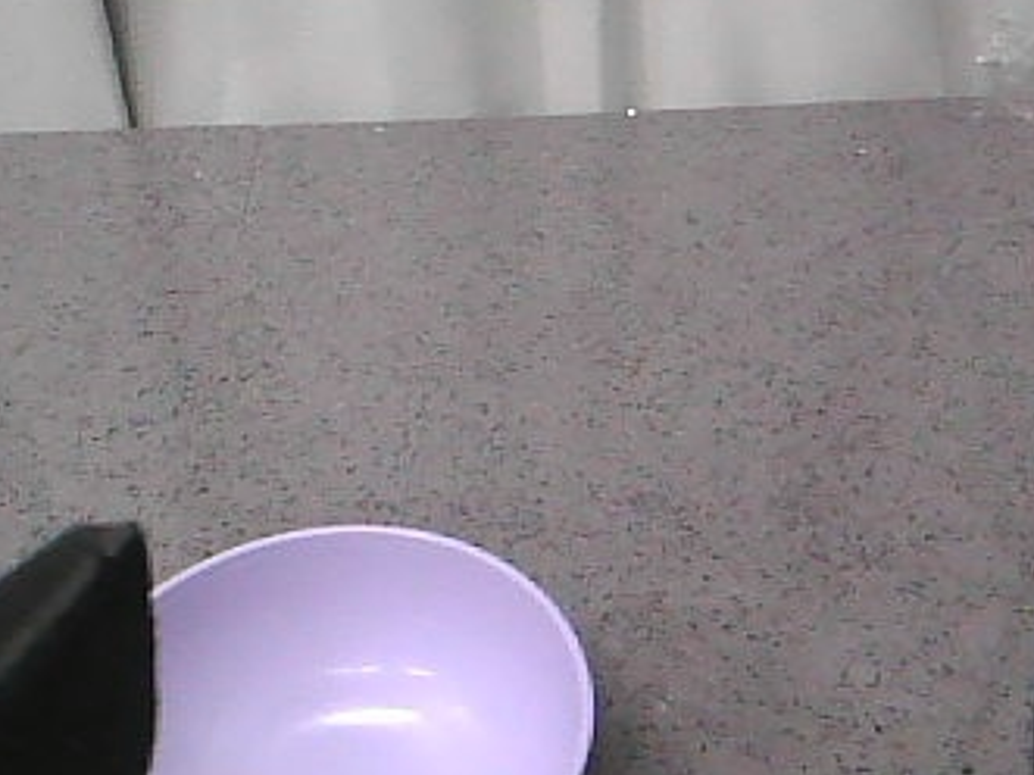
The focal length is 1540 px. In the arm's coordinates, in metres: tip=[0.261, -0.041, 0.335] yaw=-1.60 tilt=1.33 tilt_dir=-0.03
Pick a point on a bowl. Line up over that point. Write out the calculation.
Bowl: pixel (373, 742)
Where the gripper would land: below the image
Error right in the image ≈ -0.059 m
Error up in the image ≈ 0.198 m
Image right, in the arm's axes = (cos(yaw), sin(yaw)) = (cos(-1.60), sin(-1.60)) = (-0.029, -1.000)
Image up, in the arm's axes = (-sin(yaw), cos(yaw)) = (1.000, -0.029)
Move = error right · image right + error up · image up = -0.059 · (-0.029, -1.000) + 0.198 · (1.000, -0.029) = (0.200, 0.053) m
New position = tip + move = (0.261, -0.041) + (0.200, 0.053) = (0.461, 0.012) m
Distance to move = √(0.200² + 0.053²) = 0.207 m
Lined up already (within 0.02 m)? 0.207 ≥ 0.02, so no
